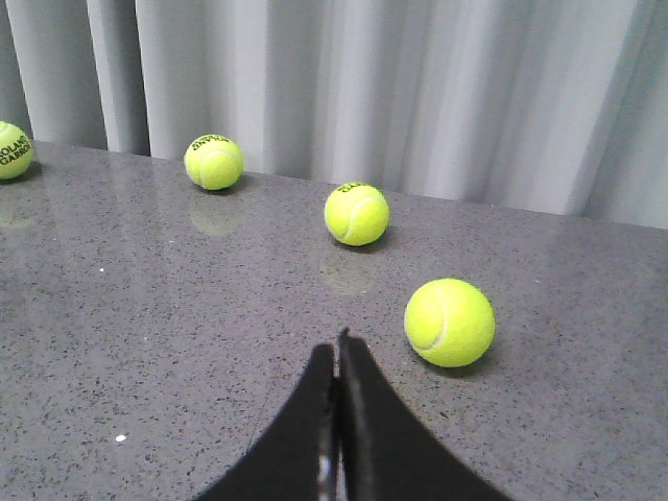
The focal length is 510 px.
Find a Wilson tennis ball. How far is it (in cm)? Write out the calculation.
Location: (212, 159)
Edges: (184, 162), (243, 162)
Size in the image = 243 − 184 = 59 px
Actual size ≈ 6.9 cm
Distance from the camera = focal length × actual size / size in the image = 510 × 6.9 / 59 = 59.6 cm
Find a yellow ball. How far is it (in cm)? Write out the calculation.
Location: (449, 318)
Edges: (404, 323), (494, 323)
Size in the image = 494 − 404 = 90 px
Actual size ≈ 6.6 cm
Distance from the camera = focal length × actual size / size in the image = 510 × 6.6 / 90 = 37.4 cm
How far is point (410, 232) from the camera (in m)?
0.59
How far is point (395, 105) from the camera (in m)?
0.64
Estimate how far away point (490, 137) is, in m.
0.64
